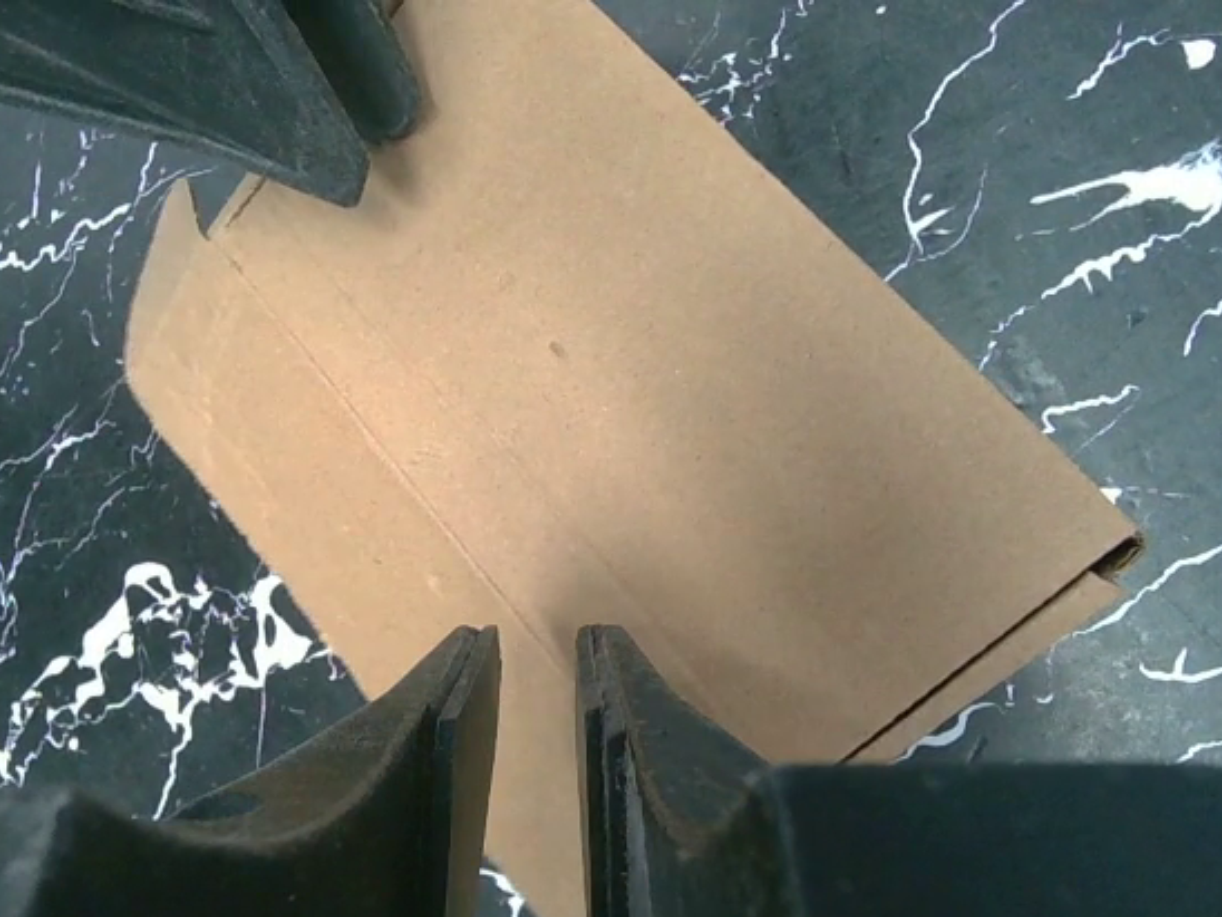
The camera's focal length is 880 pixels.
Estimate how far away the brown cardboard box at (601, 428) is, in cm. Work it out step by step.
Actual span ≈ 13.2 cm
Edge pixels: (334, 644), (836, 239)
Apparent span = √((836 − 334)² + (644 − 239)²) = 645 px
Depth = focal length × actual span / apparent span = 880 × 13.2 / 645 = 18.0 cm
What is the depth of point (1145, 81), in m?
0.18
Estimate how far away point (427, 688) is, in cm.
11.6
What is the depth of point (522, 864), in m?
0.18
